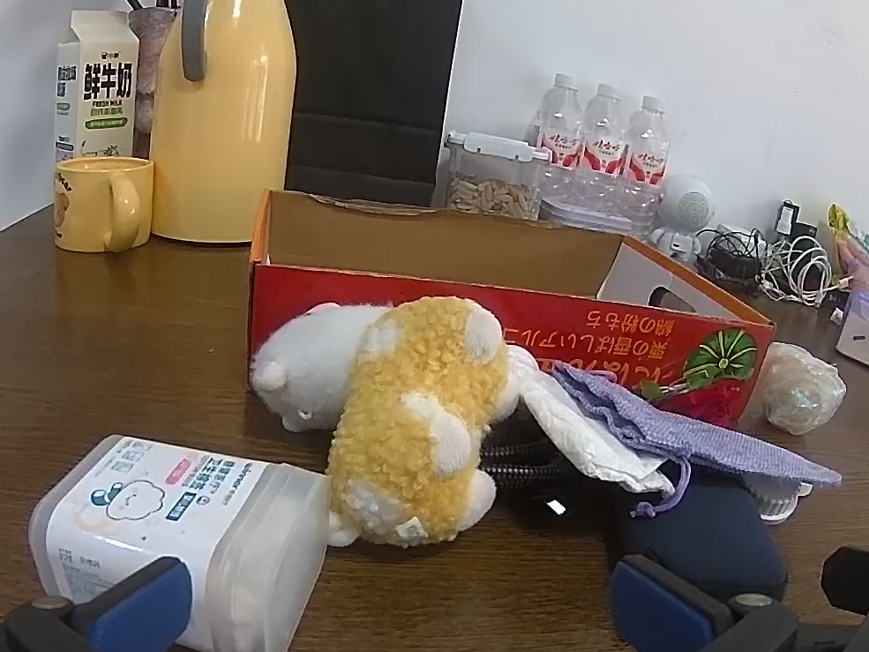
Seen by the camera, which item is not farther left, the yellow mug or the yellow plush at pixel (429, 381)?
the yellow plush

If the gripper ignored the item closer to the image's top edge, which of the white plush at pixel (301, 370) or the yellow mug would it pick?
the white plush

In the camera's view, which way would the yellow mug need to slide to line up with the white plush at pixel (301, 370): right or left?
right

Which statement about distance from the camera is false: the yellow mug is nearer or the yellow plush at pixel (429, 381) is nearer?
the yellow mug is nearer

